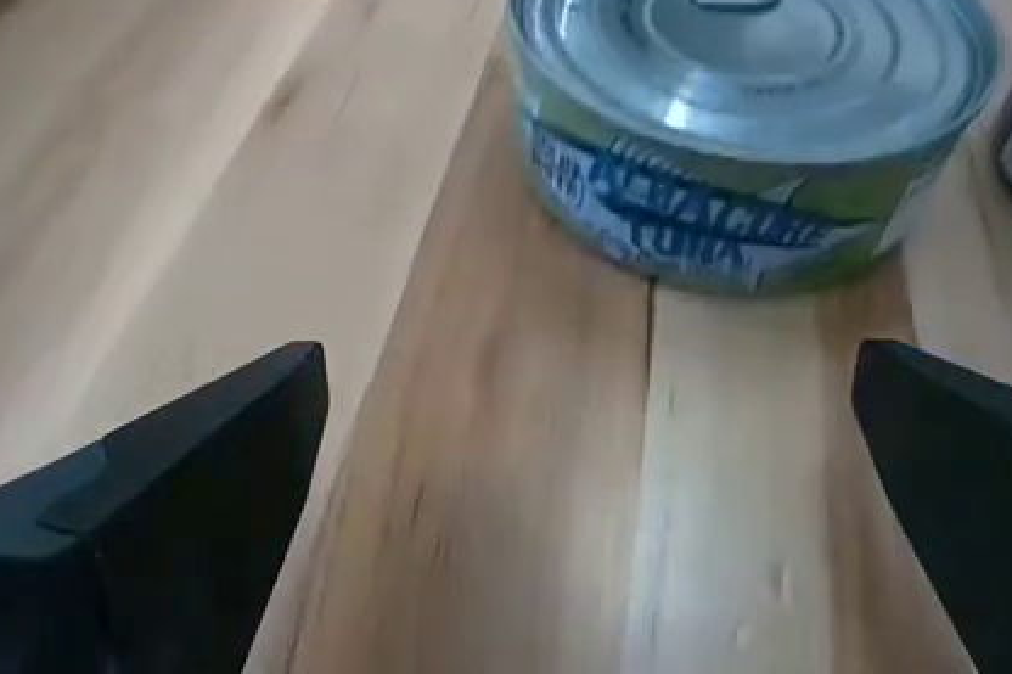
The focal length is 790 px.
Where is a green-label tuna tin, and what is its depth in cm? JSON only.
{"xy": [757, 45], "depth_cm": 13.0}
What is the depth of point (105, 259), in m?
0.14
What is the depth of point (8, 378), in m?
0.13
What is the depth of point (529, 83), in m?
0.13
